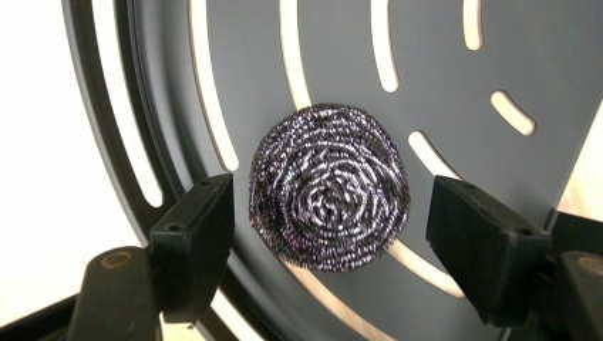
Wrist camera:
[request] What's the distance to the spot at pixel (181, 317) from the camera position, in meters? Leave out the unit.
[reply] 0.070
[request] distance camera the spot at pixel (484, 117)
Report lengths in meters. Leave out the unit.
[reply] 0.142
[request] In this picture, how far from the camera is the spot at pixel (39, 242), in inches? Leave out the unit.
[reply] 6.0
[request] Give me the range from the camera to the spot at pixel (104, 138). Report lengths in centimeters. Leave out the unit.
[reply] 10.7
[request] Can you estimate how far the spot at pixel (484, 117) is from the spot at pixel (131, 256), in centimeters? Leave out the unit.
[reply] 15.0
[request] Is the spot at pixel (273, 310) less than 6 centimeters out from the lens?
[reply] No
